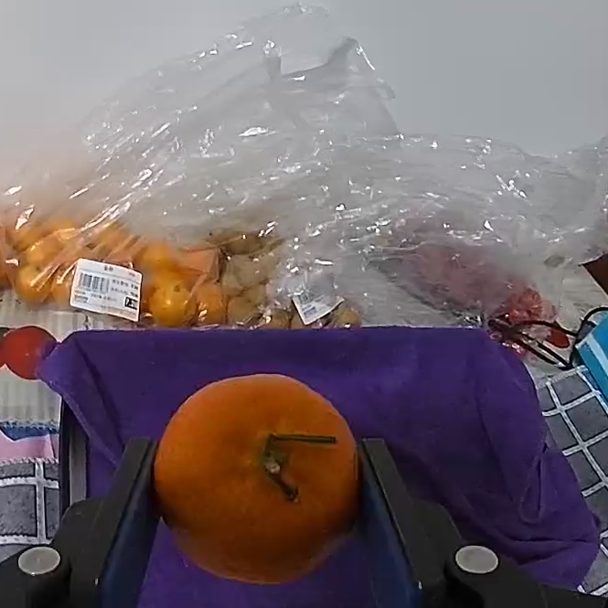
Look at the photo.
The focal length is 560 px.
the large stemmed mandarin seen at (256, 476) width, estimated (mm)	38
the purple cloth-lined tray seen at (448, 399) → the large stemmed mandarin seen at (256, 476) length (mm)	351
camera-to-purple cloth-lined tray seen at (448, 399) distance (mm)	410
